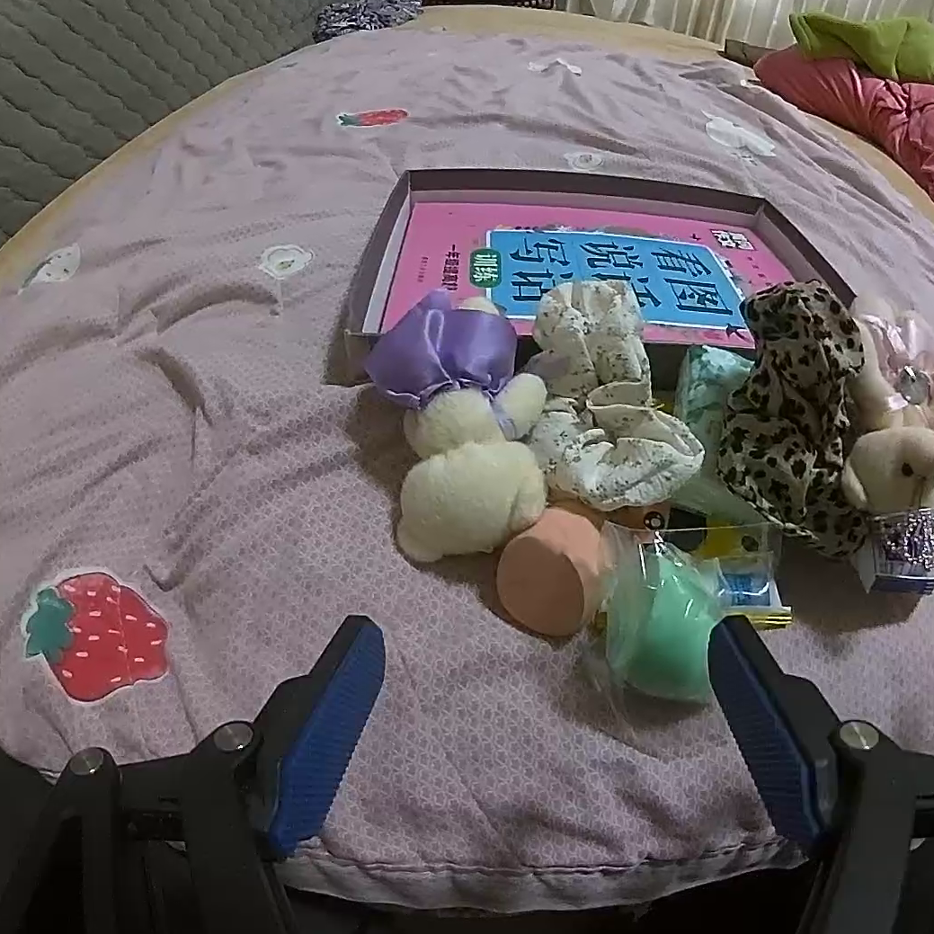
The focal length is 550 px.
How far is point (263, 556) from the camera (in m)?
0.192
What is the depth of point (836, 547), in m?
0.199
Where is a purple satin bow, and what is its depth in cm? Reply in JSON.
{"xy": [439, 346], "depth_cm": 20.4}
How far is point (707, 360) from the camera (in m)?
0.233
